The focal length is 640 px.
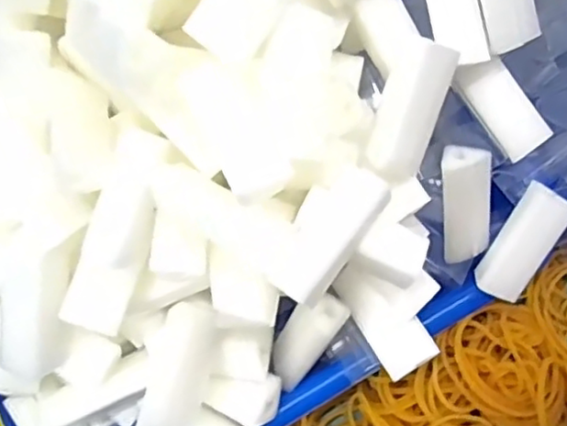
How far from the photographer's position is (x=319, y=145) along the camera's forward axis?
207mm

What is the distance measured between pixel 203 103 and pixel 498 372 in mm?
152

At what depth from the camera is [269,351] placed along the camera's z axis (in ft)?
0.792

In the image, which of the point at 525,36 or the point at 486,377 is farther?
the point at 486,377

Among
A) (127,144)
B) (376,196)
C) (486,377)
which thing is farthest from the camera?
(486,377)

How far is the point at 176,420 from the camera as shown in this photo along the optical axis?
0.232 meters

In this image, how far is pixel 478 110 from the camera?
0.231 meters

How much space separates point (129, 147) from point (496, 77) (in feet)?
0.430

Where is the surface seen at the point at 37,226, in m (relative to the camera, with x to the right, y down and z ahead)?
(-0.083, 0.005, 0.236)

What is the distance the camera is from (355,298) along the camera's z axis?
23.8 cm

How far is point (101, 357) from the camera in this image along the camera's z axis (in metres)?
0.253

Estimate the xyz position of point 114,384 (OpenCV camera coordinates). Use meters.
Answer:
(-0.063, 0.066, 0.257)

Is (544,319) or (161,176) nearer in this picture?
(161,176)

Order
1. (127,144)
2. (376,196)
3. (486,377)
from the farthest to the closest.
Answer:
1. (486,377)
2. (127,144)
3. (376,196)

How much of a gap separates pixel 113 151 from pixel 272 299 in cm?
7.3

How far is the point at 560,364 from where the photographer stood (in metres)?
0.256

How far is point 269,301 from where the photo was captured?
202mm

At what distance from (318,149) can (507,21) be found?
0.081 m

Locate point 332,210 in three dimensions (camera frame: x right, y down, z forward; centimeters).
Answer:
(1.6, -0.1, 20.6)

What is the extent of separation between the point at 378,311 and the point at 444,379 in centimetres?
4.4

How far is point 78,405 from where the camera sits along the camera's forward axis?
25.1 centimetres

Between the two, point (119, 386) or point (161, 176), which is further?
point (119, 386)
